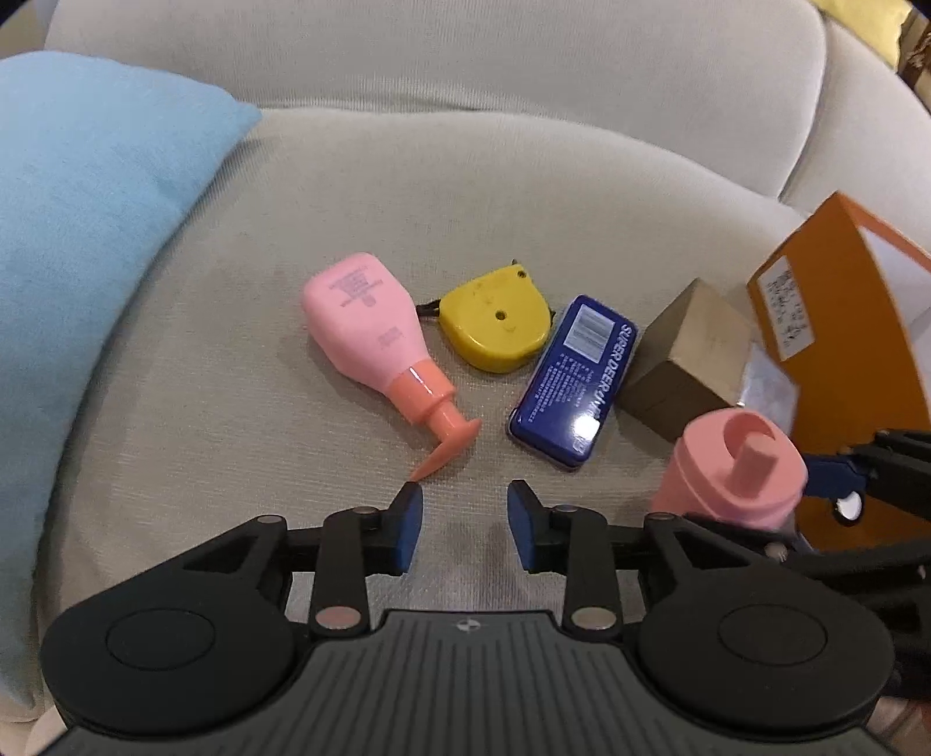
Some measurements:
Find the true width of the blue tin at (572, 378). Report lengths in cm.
3.9 centimeters
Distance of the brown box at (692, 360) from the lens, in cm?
16.7 centimeters
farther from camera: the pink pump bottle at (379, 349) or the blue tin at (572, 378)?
the blue tin
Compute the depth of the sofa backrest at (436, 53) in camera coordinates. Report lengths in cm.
27.9 centimeters
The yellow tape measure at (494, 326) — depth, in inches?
7.7 inches
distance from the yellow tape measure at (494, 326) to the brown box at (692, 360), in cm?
8.9 centimeters
